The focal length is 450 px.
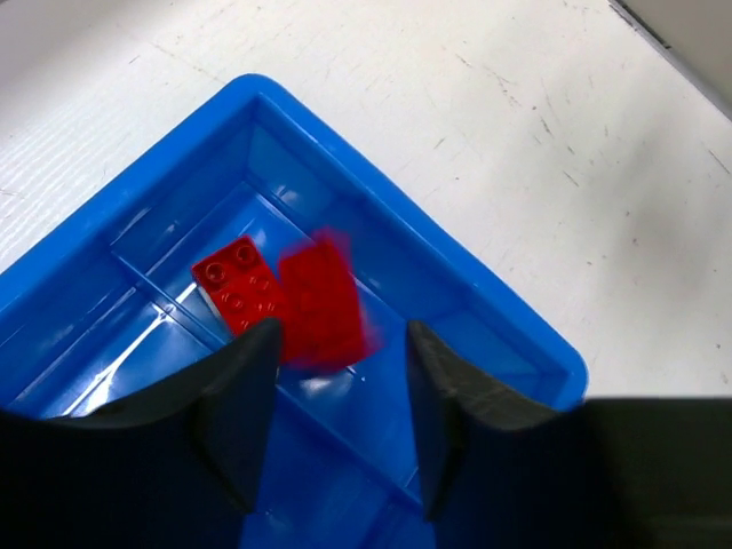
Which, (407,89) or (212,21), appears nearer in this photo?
(212,21)

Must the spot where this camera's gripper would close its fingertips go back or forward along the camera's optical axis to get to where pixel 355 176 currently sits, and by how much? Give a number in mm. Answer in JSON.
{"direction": "forward", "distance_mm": 38}

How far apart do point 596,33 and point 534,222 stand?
203mm

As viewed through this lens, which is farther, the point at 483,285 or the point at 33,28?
the point at 33,28

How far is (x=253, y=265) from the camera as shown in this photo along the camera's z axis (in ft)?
0.73

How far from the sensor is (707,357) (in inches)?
13.39

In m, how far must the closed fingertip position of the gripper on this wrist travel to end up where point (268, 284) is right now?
0.08

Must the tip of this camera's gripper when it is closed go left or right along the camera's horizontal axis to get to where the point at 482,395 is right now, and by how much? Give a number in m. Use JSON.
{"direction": "right", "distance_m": 0.029}

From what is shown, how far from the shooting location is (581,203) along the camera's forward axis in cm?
33.5

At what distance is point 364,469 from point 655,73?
0.42 m

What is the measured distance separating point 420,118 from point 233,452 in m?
0.27

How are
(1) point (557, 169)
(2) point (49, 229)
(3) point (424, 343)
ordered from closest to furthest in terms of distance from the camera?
(3) point (424, 343) → (2) point (49, 229) → (1) point (557, 169)

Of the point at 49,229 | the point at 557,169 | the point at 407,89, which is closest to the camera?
the point at 49,229

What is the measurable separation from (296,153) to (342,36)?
0.15 metres

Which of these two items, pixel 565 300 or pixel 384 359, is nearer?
pixel 384 359

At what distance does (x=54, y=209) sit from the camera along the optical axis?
224mm

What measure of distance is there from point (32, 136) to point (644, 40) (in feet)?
1.59

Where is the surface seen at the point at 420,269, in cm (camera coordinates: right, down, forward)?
(2.9, -0.4, 21.0)

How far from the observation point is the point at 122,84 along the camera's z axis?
0.818ft

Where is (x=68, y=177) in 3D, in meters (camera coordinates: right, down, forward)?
(-0.149, -0.052, 0.229)

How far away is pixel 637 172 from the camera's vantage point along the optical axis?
0.36 metres

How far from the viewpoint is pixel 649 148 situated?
37.3 centimetres

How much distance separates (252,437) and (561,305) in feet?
0.84

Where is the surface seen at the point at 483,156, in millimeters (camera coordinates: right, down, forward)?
(89, -87, 317)

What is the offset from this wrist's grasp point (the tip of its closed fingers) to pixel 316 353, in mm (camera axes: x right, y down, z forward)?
(-14, 18, 60)

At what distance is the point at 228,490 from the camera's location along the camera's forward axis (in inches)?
3.71

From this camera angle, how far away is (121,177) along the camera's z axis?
158 millimetres
